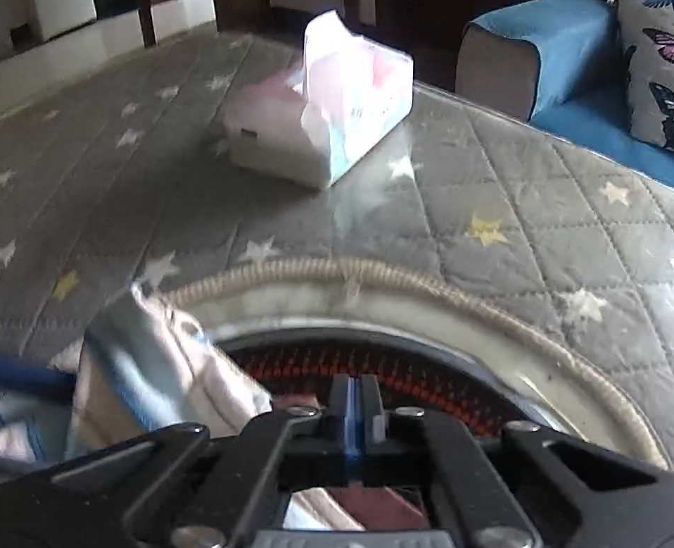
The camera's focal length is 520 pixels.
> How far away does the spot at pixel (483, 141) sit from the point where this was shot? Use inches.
12.0 in
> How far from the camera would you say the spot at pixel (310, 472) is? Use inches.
3.5 in
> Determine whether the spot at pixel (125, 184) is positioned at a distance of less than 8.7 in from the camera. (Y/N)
N
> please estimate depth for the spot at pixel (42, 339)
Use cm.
23.7 cm
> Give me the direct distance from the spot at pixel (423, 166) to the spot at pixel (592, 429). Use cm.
17.7 cm
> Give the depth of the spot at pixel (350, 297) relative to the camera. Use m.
0.231 m
